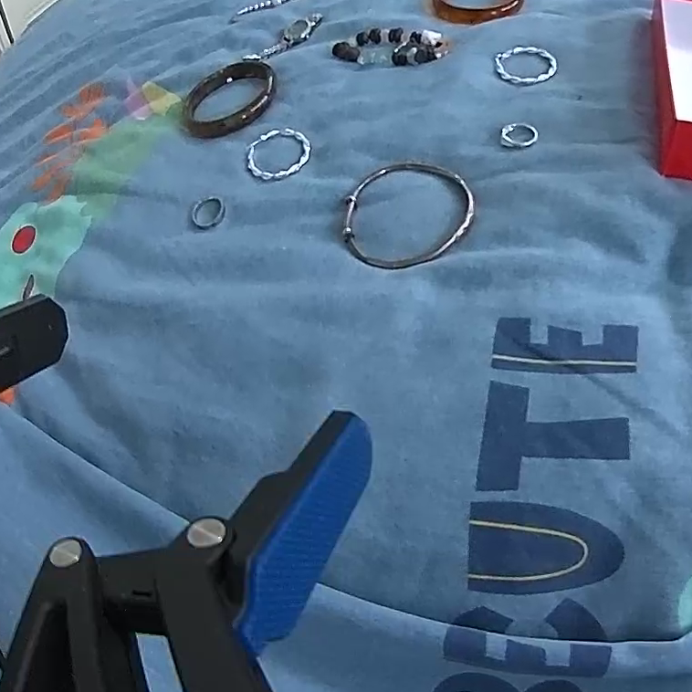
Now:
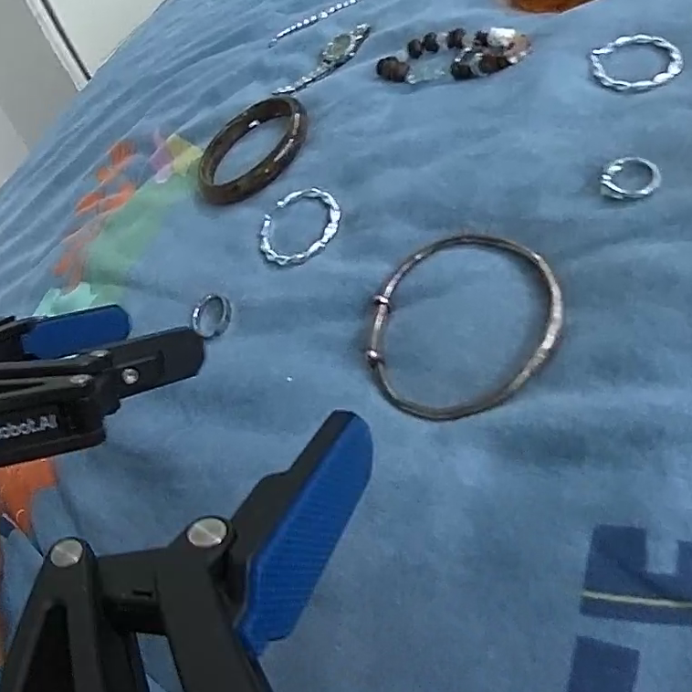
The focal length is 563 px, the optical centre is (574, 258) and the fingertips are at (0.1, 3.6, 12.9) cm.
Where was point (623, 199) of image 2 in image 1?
[513, 147]
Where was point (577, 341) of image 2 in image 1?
[483, 224]
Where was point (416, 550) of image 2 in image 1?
[385, 339]
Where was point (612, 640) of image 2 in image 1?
[511, 383]
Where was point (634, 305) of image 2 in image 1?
[519, 205]
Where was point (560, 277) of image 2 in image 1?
[472, 190]
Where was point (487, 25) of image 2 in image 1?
[419, 28]
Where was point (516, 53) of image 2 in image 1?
[441, 50]
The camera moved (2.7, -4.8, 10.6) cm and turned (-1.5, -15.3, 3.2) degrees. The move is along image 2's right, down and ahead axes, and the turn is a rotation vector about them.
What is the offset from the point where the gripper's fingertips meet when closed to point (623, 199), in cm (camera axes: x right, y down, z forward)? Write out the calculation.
Match in image 1: (513, 147)
Lens distortion: small
Corrected for the turn = (513, 147) rotated by (1.5, 15.3, -3.2) degrees = (658, 130)
Shift in y = 130 - 199 = -69 px
Pixels from centre = 130 - 258 = -128 px
Depth = (focal length * move down - pixels from centre * move ahead) / shift = (563 * (-4.8) - (-128) * 10.6) / (-69) = (-2702.4 - (-1356.8)) / (-69) = -1345.6 / (-69) = 19.5 cm
Right of the camera = (x - centre x) * depth / focal length = (623 - 574) * 19.5 / 563 = 1.7 cm
Down from the camera = (y - centre y) * depth / focal length = (199 - 258) * 19.5 / 563 = -2.0 cm
Offset = (right, down, depth) - fingertips = (1.7, -2.0, 19.5) - (0.1, 3.6, 12.9) = (1.6, -5.6, 6.6) cm
Between the fingers? no
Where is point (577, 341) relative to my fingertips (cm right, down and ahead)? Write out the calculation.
Match in image 1: (483, 224)
Lens distortion: small
Corrected for the turn = (483, 224) rotated by (1.5, 15.3, -3.2) degrees = (632, 210)
Shift in y = 210 - 341 = -131 px
Pixels from centre = 210 - 258 = -48 px
Depth = (focal length * move down - pixels from centre * move ahead) / shift = (563 * (-4.8) - (-48) * 10.6) / (-131) = (-2702.4 - (-508.8)) / (-131) = -2193.6 / (-131) = 16.7 cm
Right of the camera = (x - centre x) * depth / focal length = (577 - 574) * 16.7 / 563 = 0.1 cm
Down from the camera = (y - centre y) * depth / focal length = (341 - 258) * 16.7 / 563 = 2.5 cm
Offset = (right, down, depth) - fingertips = (0.1, 2.5, 16.7) - (0.1, 3.6, 12.9) = (0.0, -1.1, 3.8) cm
Between the fingers? no
